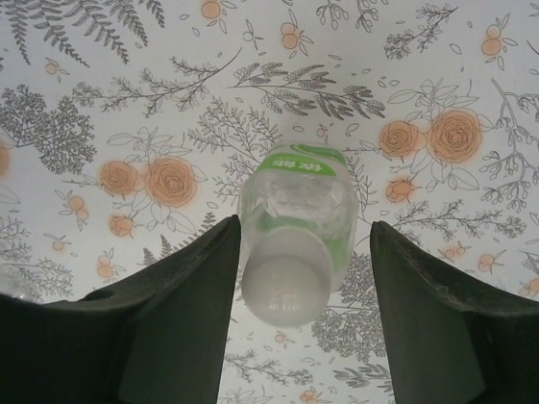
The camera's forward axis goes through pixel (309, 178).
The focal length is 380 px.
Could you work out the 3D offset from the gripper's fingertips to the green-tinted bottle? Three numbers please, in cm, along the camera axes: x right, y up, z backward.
(-0.5, 0.8, -0.6)
